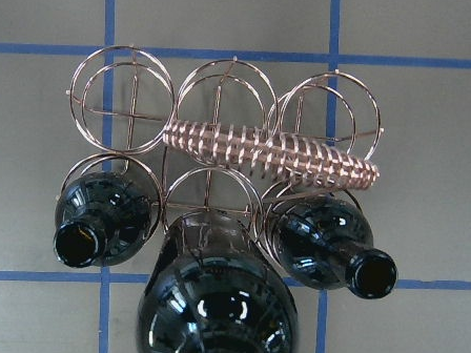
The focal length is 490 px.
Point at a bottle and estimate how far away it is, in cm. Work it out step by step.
Location: (106, 201)
Opposite edges: (55, 219), (149, 219)
Apparent span = 149 − 55 = 94 px
Physical span ≈ 6.8 cm
Distance = focal length × physical span ÷ apparent span = 490 × 6.8 ÷ 94 = 35.4 cm
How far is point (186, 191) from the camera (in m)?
0.516
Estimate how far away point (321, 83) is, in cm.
51.5
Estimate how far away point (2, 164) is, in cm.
51.1
